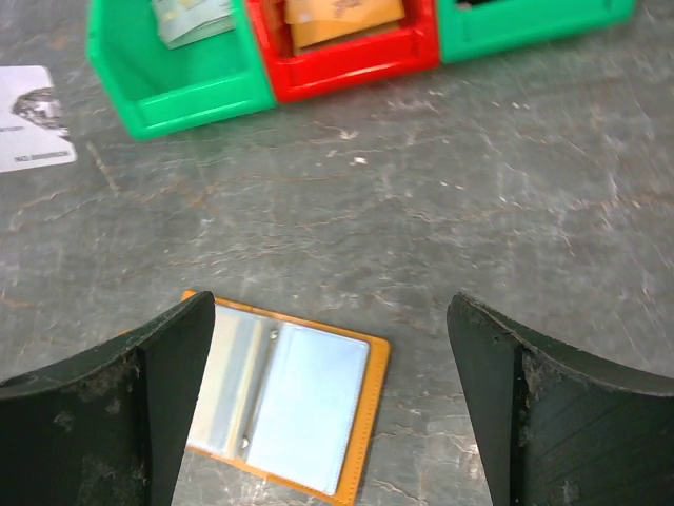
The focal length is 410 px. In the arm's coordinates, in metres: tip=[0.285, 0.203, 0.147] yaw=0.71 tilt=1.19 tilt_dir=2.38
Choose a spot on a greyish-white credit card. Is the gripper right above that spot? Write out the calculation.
Greyish-white credit card: at (34, 132)
Going straight down, the gripper lands at: (376, 337)
Offset right in the image ~ -0.322 m
Offset up in the image ~ 0.204 m
Image right, in the arm's axes = (cos(yaw), sin(yaw)) = (cos(0.71), sin(0.71)) = (0.758, 0.652)
Image up, in the arm's axes = (-sin(yaw), cos(yaw)) = (-0.652, 0.758)
Move = offset right * image right + offset up * image up = -0.322 * (0.758, 0.652) + 0.204 * (-0.652, 0.758) = (-0.377, -0.055) m
New position = tip + move = (0.285, 0.203) + (-0.377, -0.055) = (-0.092, 0.148) m
Distance to move = sqrt((-0.377)**2 + (-0.055)**2) = 0.381 m
Lined up (within 0.02 m)? 0.381 >= 0.02, so no
